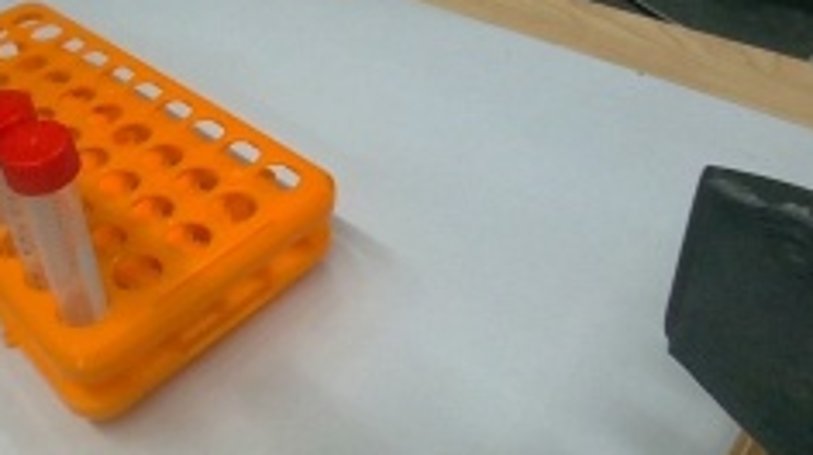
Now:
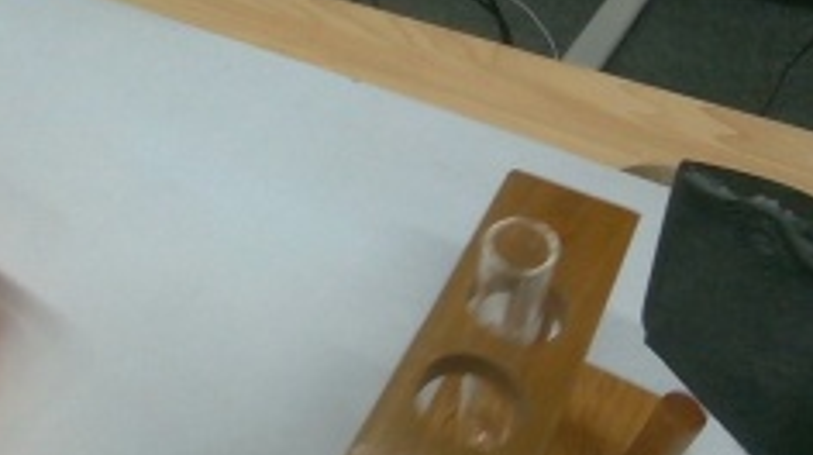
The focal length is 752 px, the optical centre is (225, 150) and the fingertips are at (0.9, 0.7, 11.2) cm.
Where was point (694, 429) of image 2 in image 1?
out of view
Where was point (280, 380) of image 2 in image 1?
[609, 323]
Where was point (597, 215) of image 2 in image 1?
out of view
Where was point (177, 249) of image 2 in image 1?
[489, 203]
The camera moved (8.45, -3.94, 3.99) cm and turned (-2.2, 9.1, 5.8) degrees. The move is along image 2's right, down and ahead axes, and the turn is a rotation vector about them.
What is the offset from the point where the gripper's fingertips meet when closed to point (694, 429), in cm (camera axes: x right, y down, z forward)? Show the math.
Match in image 1: out of view, so can't triangulate
Depth by eye ≈ 16.7 cm
Right of the camera = (x - centre x) × depth / focal length = (694 - 225) × 16.7 / 752 = 10.4 cm
Down from the camera = (y - centre y) × depth / focal length = (429 - 150) × 16.7 / 752 = 6.2 cm
From the fingertips = (right, down, depth) - fingertips = (10.4, 6.2, 16.7) - (0.9, 0.7, 11.2) = (9.5, 5.5, 5.5) cm
Would closing now pinch that exact spot? no
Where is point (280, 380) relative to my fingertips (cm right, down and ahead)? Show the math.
Match in image 1: (609, 323)
Lens distortion: small
With the camera's turn undone = (609, 323) rotated by (2.2, -9.1, -5.8) degrees = (479, 252)
Parallax in x = 479 - 280 = 199 px
Pixels from centre = 479 - 225 = 254 px
Depth = (focal length × move right - pixels from centre × move ahead) / parallax = (752 × 8.45 - 254 × 3.99) / 199 = (6354.4 - 1013.46) / 199 = 5340.94 / 199 = 26.8 cm
Right of the camera = (x - centre x) × depth / focal length = (280 - 225) × 26.8 / 752 = 2.0 cm
Down from the camera = (y - centre y) × depth / focal length = (380 - 150) × 26.8 / 752 = 8.2 cm
From the fingertips = (right, down, depth) - fingertips = (2.0, 8.2, 26.8) - (0.9, 0.7, 11.2) = (1.1, 7.5, 15.6) cm
Would closing now pinch that exact spot? no
